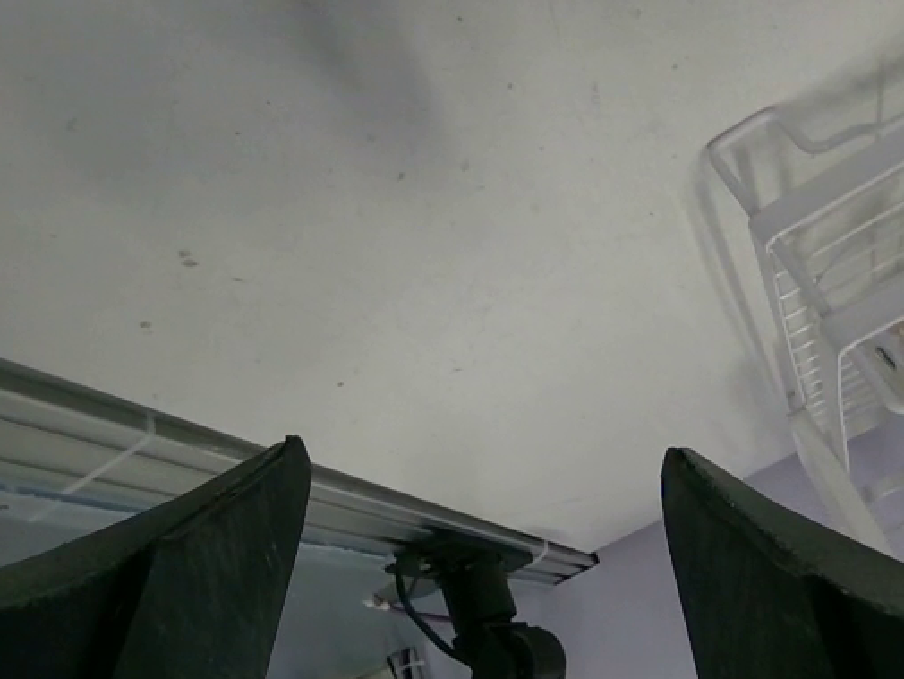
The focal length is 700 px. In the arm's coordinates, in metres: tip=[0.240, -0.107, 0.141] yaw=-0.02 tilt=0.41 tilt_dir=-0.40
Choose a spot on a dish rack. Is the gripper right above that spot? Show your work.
Dish rack: pixel (897, 224)
Spot straight below the gripper: (332, 77)
Offset right in the image ≈ 0.306 m
Offset up in the image ≈ -0.173 m
Image right, in the arm's axes = (cos(yaw), sin(yaw)) = (cos(-0.02), sin(-0.02)) = (1.000, -0.020)
Image up, in the arm's axes = (-sin(yaw), cos(yaw)) = (0.020, 1.000)
Move = offset right × image right + offset up × image up = 0.306 × (1.000, -0.020) + (-0.173) × (0.020, 1.000) = (0.303, -0.179) m
New position = tip + move = (0.240, -0.107) + (0.303, -0.179) = (0.543, -0.286) m
Length of the move = √(0.303² + (-0.179)²) = 0.352 m
Lined up (within 0.02 m)? 0.352 ≥ 0.02, so no
